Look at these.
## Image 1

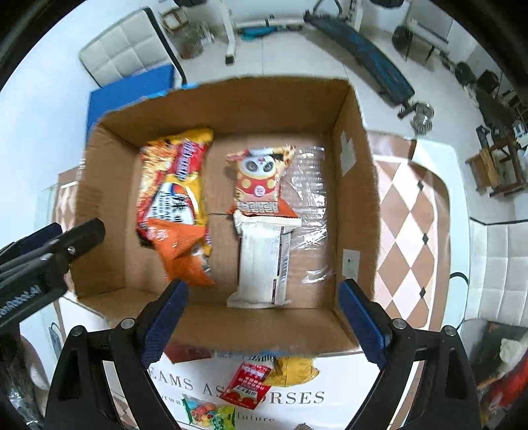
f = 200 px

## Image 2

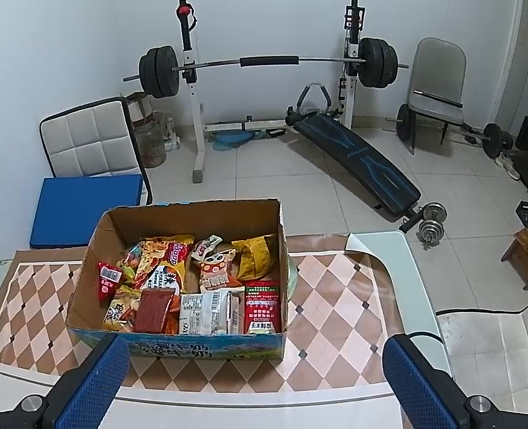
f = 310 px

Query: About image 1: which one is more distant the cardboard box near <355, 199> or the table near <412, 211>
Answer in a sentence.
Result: Comparing the cardboard box near <355, 199> with the table near <412, 211>, the object at greater depth is the table.
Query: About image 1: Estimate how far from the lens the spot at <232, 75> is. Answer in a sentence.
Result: The camera is separated from the spot at <232, 75> by 114.9 centimetres.
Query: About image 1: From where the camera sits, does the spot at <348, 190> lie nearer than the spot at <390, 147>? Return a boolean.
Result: true
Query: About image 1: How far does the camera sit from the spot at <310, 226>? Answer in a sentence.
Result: Seen from the camera, the spot at <310, 226> lies at a depth of 24.7 centimetres.
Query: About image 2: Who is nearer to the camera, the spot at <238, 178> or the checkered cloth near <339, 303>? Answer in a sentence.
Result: Of the two, the spot at <238, 178> and the checkered cloth near <339, 303>, the one nearest the camera is the checkered cloth near <339, 303>.
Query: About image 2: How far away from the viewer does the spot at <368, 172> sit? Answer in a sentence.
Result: The range from the camera to the spot at <368, 172> is 170.4 centimetres.
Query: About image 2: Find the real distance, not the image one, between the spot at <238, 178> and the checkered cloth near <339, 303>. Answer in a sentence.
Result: In the real scene, the spot at <238, 178> and the checkered cloth near <339, 303> are separated by 152.7 centimetres, point to point.
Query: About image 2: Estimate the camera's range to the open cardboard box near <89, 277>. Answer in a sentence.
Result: The distance between the camera and the open cardboard box near <89, 277> comes out to 47.5 centimetres.
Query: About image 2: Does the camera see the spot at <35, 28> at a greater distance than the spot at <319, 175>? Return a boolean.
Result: false
